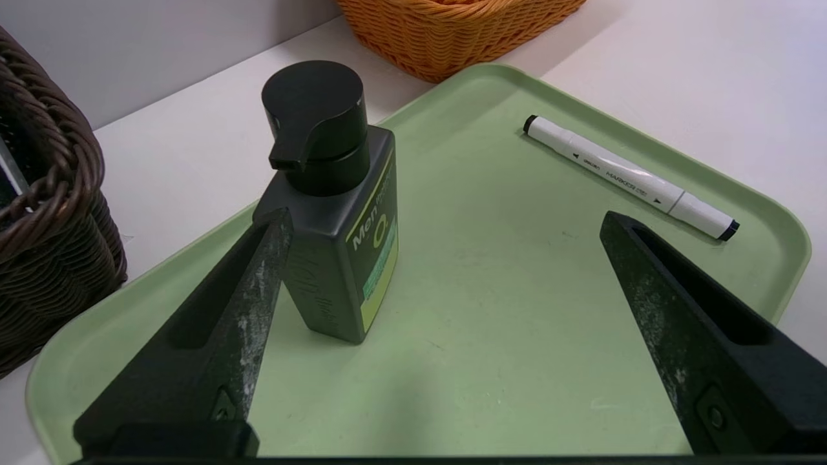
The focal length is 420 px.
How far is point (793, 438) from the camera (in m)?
0.062
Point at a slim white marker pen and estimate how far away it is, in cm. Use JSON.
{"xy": [659, 192], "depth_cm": 26.8}
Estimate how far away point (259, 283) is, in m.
0.095
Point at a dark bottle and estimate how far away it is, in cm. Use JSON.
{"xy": [331, 155], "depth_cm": 13.5}
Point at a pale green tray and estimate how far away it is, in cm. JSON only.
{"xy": [501, 367], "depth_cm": 21.6}
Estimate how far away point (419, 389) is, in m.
0.209
